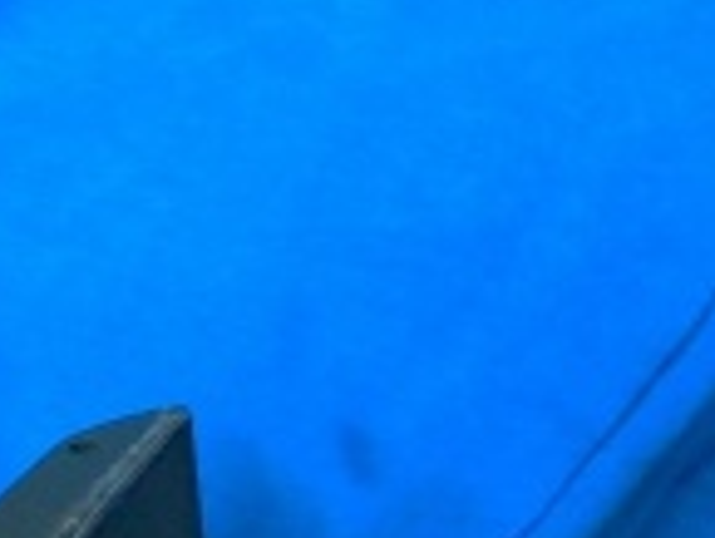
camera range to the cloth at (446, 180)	4.9 inches
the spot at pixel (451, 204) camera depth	4.8 inches
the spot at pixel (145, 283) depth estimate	4.7 inches
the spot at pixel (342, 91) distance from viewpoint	5.5 inches
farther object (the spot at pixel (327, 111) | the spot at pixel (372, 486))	the spot at pixel (327, 111)
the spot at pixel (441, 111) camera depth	5.3 inches
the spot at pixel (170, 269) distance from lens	4.7 inches
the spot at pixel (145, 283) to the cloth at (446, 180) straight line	1.4 inches
